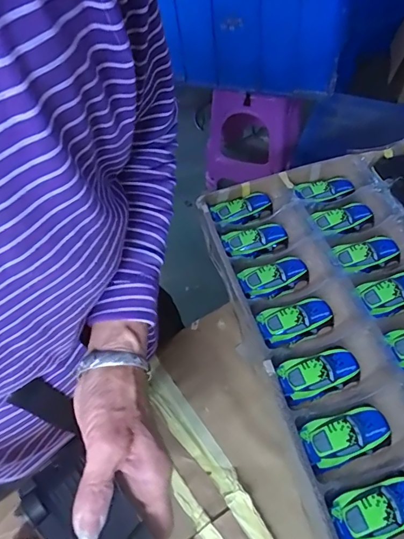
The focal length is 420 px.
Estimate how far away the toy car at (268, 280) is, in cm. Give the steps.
Endpoints: (241, 288), (307, 269)
Real span ≈ 10.4 cm
Span in the image = √((307 - 241)² + (288 - 269)²) = 69 px
Depth = focal length · real span / span in the image = 420 · 10.4 / 69 = 63.3 cm
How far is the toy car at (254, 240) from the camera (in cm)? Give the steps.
Endpoints: (223, 248), (287, 234)
Real span ≈ 10.7 cm
Span in the image = √((287 - 223)² + (248 - 234)²) = 66 px
Depth = focal length · real span / span in the image = 420 · 10.7 / 66 = 68.1 cm
